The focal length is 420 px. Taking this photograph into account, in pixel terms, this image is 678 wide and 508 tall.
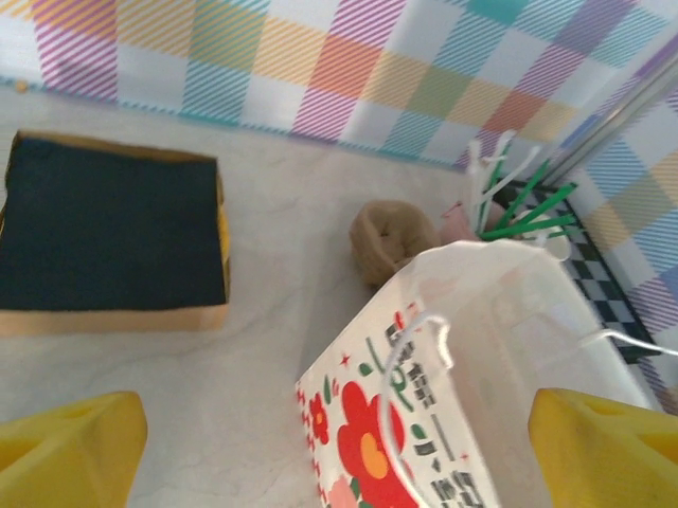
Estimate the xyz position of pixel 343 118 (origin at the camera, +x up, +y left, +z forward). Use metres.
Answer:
(0.232, -0.018, 0.700)

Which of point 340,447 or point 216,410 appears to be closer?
point 340,447

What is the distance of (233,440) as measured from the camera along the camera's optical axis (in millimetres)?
397

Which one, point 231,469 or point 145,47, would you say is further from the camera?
point 145,47

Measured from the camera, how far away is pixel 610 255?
81.8 centimetres

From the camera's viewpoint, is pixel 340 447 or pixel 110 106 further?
pixel 110 106

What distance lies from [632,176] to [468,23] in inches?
18.19

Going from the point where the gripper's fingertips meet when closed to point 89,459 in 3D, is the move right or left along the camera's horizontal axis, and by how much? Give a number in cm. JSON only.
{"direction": "left", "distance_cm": 4.5}

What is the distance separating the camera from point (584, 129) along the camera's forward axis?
83.9cm

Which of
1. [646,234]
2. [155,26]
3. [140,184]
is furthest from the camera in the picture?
[646,234]

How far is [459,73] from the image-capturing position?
0.669 meters

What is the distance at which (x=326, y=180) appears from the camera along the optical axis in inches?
25.79

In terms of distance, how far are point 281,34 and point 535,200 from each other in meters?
0.546

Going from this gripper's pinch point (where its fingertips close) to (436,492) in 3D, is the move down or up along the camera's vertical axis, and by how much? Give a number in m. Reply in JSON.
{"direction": "down", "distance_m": 0.106}

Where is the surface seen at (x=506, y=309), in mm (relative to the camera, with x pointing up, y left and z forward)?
(-42, -133, 318)

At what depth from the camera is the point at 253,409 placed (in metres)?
0.421

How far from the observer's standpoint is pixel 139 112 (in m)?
0.595

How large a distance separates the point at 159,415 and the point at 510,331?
1.043ft

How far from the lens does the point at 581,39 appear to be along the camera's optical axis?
2.165ft

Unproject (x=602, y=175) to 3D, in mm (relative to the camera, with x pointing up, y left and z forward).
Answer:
(164, -551, 843)

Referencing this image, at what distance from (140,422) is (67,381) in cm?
34.9

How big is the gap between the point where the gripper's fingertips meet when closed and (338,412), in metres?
0.277

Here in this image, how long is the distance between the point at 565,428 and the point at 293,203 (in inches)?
21.27

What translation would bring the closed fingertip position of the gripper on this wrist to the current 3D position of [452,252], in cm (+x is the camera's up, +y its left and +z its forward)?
(3.7, -7.7, 17.6)

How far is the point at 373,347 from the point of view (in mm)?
301

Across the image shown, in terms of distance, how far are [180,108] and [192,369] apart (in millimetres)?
406

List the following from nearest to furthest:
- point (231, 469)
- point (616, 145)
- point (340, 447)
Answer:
point (340, 447) < point (231, 469) < point (616, 145)
